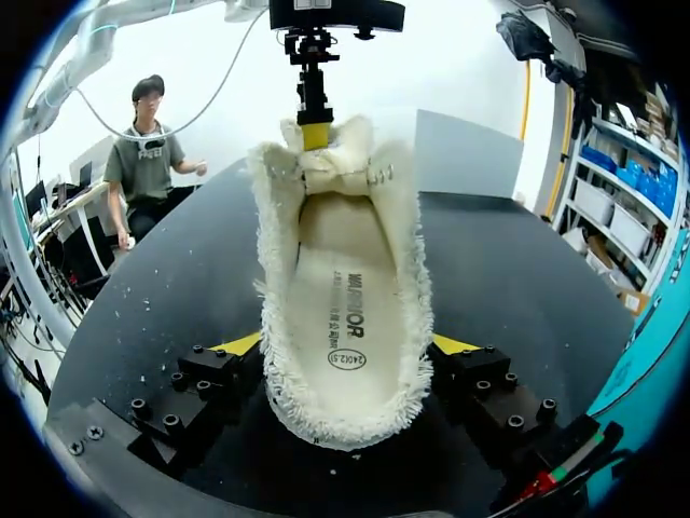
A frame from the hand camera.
From the lens, the shoe @ [345, 410] is about 8 cm away.
From the lens, pixel [275, 185] is about 12 cm away.
From the lens, the printed insole @ [343, 313] is about 12 cm away.
From the lens, pixel [514, 283] is about 18 cm away.
From the lens, pixel [506, 127] is about 142 cm away.
From the lens, pixel [529, 344] is about 12 cm away.
Pixel [417, 296] is at a depth of 9 cm.
